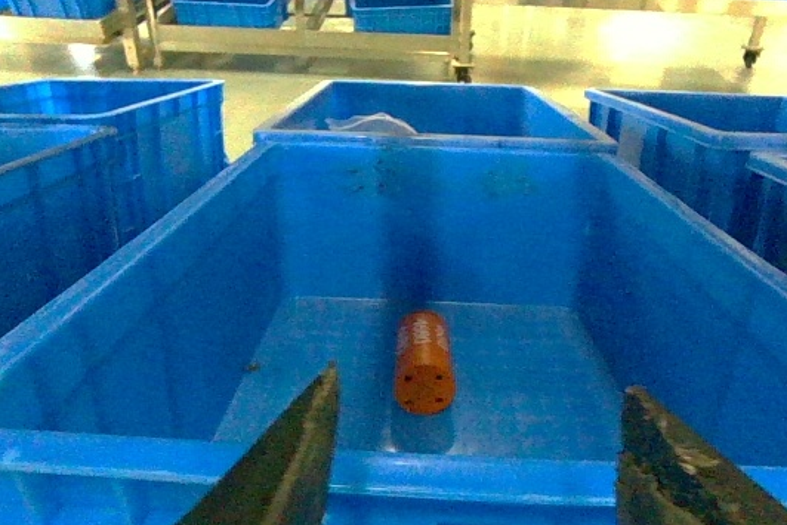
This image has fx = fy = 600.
In this image, the depth of the orange cap is roughly 42 cm.
The orange cap is roughly 4 cm across.
